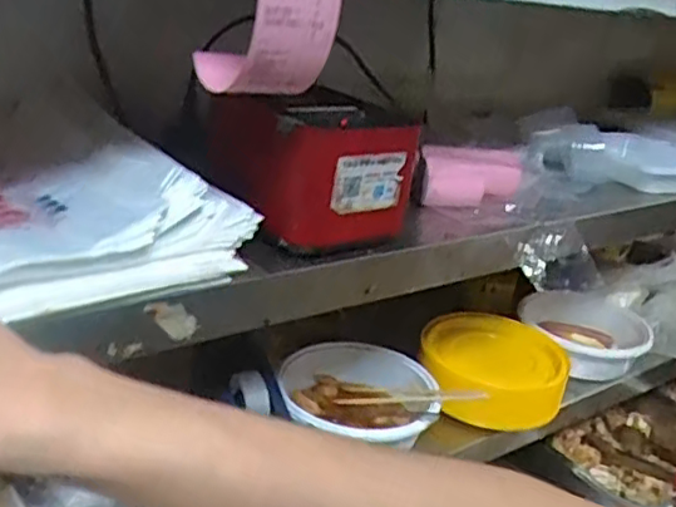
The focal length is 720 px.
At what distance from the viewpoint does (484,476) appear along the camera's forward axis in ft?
1.050

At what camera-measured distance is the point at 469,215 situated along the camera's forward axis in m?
0.696

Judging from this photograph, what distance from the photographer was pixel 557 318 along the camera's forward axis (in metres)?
1.015

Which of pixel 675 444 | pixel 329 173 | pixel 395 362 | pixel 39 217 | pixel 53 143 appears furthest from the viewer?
pixel 675 444

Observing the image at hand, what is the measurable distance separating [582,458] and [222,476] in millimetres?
782

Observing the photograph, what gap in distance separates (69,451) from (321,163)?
0.307m

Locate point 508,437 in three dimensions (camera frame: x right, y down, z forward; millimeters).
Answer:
(187, 202, 793)

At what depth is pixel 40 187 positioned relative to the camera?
524mm

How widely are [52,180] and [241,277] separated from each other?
0.162 m

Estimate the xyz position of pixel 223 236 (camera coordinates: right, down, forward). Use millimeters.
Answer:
(-81, -12, 512)

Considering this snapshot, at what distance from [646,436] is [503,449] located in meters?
0.333

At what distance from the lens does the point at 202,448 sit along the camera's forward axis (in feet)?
0.937

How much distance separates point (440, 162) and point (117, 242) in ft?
1.186

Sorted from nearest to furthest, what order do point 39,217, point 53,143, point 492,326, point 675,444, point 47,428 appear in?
point 47,428, point 39,217, point 53,143, point 492,326, point 675,444

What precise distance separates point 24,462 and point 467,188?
0.532 metres

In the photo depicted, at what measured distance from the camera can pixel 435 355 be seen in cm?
81.4

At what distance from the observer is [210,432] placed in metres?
0.292

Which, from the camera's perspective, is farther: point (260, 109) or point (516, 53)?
point (516, 53)

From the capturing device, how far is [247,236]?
52.2 cm

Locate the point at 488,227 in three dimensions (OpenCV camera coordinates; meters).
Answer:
(0.141, -0.024, 0.674)

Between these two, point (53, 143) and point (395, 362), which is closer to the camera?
point (53, 143)

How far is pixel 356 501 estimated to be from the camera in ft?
0.971
